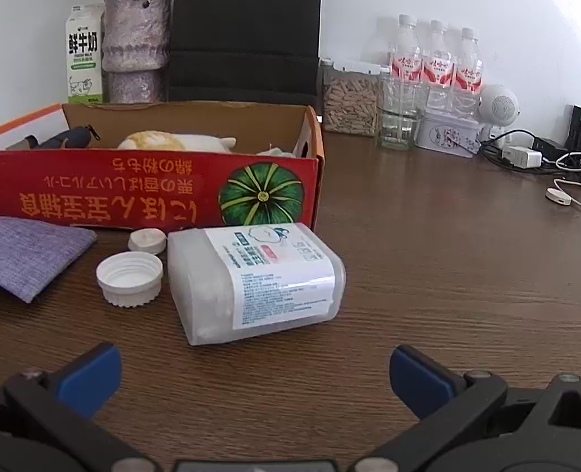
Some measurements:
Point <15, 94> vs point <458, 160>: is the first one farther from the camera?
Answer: Yes
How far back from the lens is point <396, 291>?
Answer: About 26.9 cm
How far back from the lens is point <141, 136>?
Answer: About 34.4 cm
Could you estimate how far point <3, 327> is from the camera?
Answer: About 19.5 cm
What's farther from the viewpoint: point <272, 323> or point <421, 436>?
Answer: Point <272, 323>
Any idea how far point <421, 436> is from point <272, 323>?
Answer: About 14.6 cm
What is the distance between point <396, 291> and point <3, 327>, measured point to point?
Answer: About 24.9 cm
